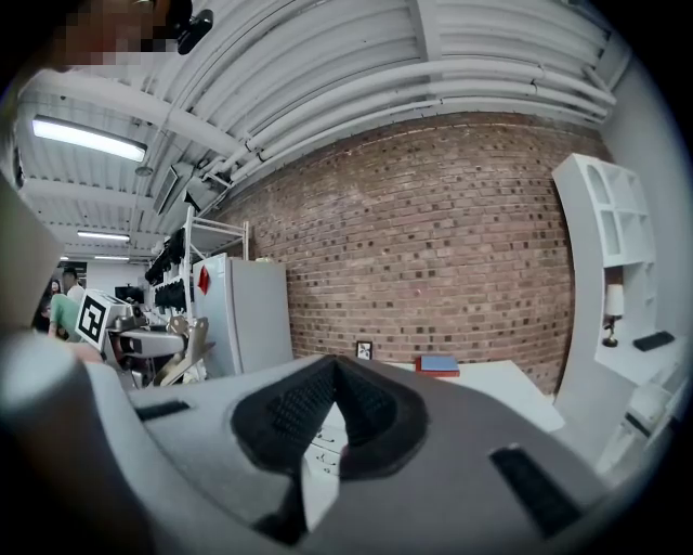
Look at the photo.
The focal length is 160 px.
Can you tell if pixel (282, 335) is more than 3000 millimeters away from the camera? nope
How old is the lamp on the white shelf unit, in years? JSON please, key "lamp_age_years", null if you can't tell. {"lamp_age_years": null}
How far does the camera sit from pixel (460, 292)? 852 millimeters
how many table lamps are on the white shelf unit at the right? Just one
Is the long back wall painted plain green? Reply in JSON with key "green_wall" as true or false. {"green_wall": false}
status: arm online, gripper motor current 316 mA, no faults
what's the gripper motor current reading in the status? The gripper motor current is 316 mA.
